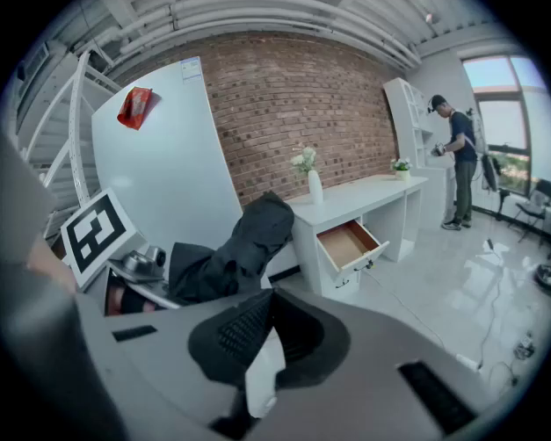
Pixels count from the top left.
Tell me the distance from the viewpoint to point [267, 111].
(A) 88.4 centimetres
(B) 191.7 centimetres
(A)
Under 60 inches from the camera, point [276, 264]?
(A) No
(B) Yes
(B)
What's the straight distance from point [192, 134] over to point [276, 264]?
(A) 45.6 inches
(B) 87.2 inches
(A)
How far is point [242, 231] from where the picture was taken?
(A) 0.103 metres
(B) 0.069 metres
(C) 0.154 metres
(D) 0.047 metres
(C)
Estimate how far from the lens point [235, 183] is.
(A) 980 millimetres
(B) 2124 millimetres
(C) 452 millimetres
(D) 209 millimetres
(A)
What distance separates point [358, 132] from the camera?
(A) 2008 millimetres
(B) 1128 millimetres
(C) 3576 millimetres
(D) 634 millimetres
(B)
